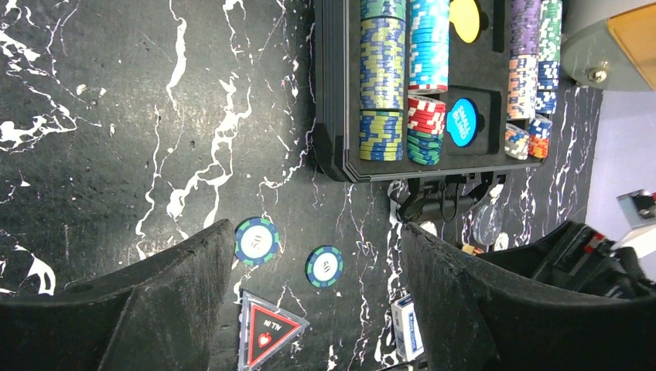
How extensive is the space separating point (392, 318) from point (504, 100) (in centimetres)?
27.1

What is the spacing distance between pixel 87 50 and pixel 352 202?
0.237 meters

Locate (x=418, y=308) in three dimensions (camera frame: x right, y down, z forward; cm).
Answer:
(3.6, 4.5, 12.5)

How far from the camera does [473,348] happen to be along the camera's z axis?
80mm

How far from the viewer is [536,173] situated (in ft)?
1.722

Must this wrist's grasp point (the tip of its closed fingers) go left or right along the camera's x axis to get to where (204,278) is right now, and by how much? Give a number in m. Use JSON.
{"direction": "left", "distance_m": 0.037}

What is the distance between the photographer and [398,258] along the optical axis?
1.222 feet

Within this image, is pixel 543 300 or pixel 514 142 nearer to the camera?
pixel 543 300

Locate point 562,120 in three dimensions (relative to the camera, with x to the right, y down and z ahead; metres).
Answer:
(0.405, -0.116, 0.556)

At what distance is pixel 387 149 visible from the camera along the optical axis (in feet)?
0.845

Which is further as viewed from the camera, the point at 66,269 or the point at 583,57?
the point at 583,57

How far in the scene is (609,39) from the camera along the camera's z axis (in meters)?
0.406

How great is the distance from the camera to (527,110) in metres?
0.362

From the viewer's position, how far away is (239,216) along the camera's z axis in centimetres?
26.8

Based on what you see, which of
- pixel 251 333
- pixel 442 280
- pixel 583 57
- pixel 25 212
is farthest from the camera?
pixel 583 57

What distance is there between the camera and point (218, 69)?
0.247 meters

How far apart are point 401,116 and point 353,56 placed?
0.059 m

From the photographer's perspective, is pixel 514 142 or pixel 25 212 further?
pixel 514 142

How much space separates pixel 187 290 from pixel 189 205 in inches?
6.30

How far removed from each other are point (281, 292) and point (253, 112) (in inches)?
6.17

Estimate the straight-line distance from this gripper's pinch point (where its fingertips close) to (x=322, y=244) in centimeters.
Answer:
16.9

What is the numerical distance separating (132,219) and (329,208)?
16.2 cm

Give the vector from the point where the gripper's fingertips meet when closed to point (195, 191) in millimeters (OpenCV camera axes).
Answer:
(-92, -16, 98)

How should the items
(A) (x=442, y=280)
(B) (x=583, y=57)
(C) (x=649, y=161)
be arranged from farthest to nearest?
(C) (x=649, y=161) → (B) (x=583, y=57) → (A) (x=442, y=280)

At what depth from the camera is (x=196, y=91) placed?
0.791ft

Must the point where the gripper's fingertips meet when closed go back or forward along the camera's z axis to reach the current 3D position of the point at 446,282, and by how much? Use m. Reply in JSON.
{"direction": "back", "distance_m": 0.052}

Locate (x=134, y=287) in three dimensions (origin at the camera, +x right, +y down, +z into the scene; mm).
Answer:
(-42, 22, 74)
